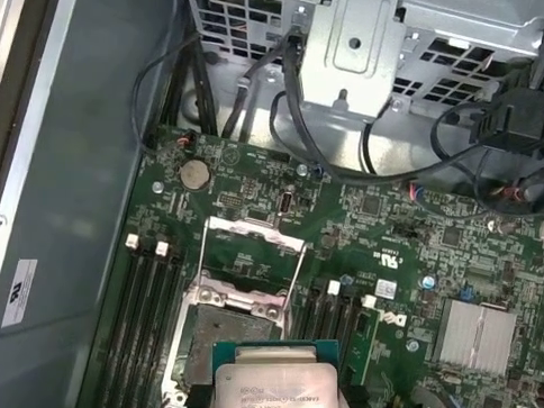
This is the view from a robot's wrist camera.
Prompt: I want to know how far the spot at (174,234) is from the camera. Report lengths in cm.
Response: 30.5cm.

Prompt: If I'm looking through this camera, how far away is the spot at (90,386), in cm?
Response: 29.0cm.

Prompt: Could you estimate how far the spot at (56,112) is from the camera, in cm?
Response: 17.6cm.

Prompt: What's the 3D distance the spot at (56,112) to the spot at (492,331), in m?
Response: 0.285m.

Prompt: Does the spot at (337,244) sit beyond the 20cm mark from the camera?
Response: Yes.

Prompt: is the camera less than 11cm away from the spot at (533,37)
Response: No.

